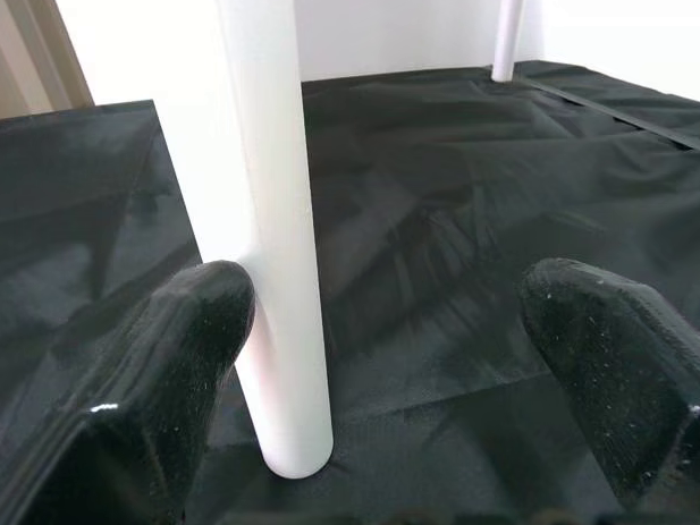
Query: Check whether the distance from the camera to the spot at pixel [399, 271] is below 56 cm. (yes/no)
Result: yes
Query: does the spot at pixel [589, 269] sit closer to the lens than the spot at pixel [322, 479] does
(yes/no)
Result: yes
Query: Report the depth value at the spot at pixel [40, 282]. I need it in centimetres. Roughly is fine. Reply in plain English.
Result: Its depth is about 24 cm.
Query: Could you work out the distance between the spot at pixel [220, 171] and the spot at pixel [40, 282]? I need it in centimetres. Roughly is fine. Reply in plain English.
Result: Estimated: 20 cm.
Query: which is deeper the spot at pixel [438, 382] or the spot at pixel [641, 423]
Reply in plain English.
Result: The spot at pixel [438, 382] is farther.
Query: Report the depth value at the spot at pixel [220, 171]. I need it in centimetres. Roughly is fine. Reply in plain English.
Result: The camera is 9 cm from the spot at pixel [220, 171].
Query: Tell me the distance between the spot at pixel [438, 382] and the spot at pixel [589, 269]. I need it in centimetres. Roughly is fine. Reply in plain English.
Result: About 10 cm.
